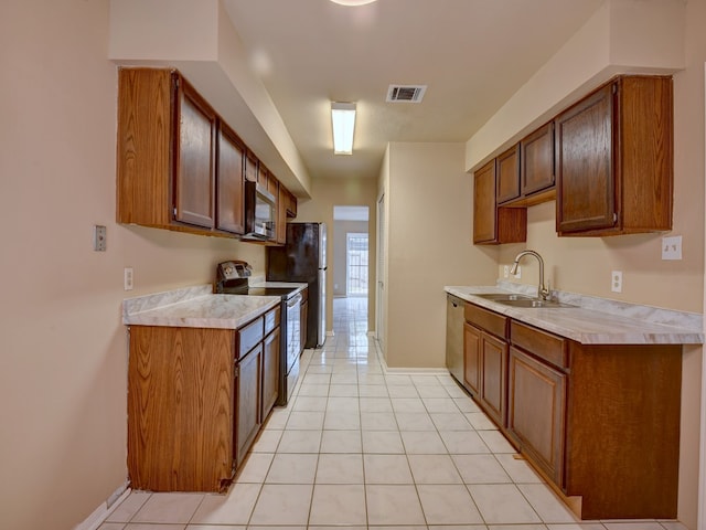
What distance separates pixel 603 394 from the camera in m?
1.62

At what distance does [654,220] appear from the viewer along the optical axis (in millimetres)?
1676

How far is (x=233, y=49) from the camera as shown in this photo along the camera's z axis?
6.09ft

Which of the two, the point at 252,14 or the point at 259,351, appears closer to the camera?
the point at 252,14

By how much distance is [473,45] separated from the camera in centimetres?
202

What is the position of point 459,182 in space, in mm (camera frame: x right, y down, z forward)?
(1123, -867, 3650)

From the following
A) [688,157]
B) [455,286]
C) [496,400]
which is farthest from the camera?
[455,286]

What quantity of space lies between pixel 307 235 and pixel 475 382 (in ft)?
8.94

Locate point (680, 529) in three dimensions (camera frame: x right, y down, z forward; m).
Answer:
(1.49, 1.20, 1.58)

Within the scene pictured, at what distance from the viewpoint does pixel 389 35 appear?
76.6 inches

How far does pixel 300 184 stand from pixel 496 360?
305cm

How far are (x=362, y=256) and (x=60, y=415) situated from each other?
9.43 metres

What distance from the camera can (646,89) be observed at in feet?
5.61

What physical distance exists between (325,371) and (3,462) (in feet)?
8.98

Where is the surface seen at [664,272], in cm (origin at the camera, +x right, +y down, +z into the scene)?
(152, 4, 169)

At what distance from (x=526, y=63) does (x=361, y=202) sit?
3.36 meters

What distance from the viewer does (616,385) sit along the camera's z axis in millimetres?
1618

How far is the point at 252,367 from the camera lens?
6.81ft

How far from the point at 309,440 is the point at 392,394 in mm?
1016

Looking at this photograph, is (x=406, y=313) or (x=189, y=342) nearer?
(x=189, y=342)

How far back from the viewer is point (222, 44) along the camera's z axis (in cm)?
170

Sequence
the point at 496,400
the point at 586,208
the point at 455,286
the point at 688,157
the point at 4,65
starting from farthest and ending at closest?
the point at 455,286 → the point at 496,400 → the point at 586,208 → the point at 688,157 → the point at 4,65

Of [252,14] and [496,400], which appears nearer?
[252,14]
